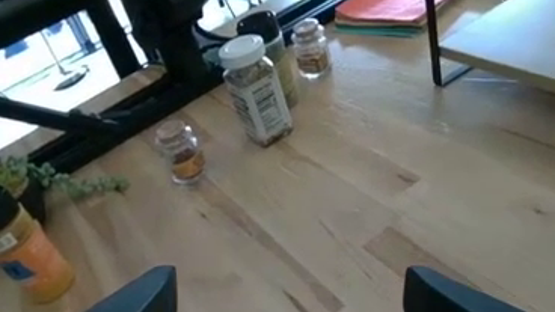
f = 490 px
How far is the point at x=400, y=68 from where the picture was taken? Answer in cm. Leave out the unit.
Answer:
58.0
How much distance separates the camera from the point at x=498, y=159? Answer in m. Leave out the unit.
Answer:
0.422
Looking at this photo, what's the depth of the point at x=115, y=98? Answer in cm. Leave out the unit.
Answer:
72.9
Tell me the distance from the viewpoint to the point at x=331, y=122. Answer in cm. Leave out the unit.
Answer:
53.3
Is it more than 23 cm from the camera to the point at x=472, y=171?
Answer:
Yes
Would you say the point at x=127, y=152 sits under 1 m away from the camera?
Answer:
Yes
